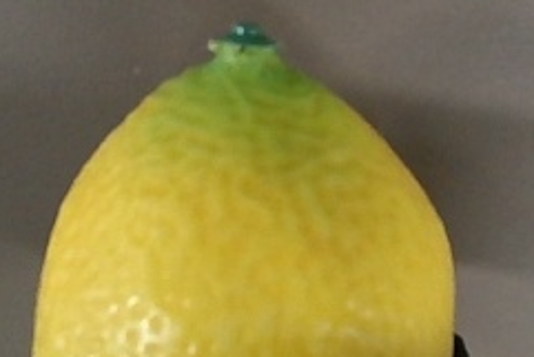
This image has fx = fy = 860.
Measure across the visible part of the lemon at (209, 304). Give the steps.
Physical size ~ 6.3 cm
Endpoints: (38, 304), (453, 304)
Apparent size = 453 - 38 = 415 px
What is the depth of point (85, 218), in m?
0.13
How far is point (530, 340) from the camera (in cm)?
19.6
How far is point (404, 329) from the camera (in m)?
0.12
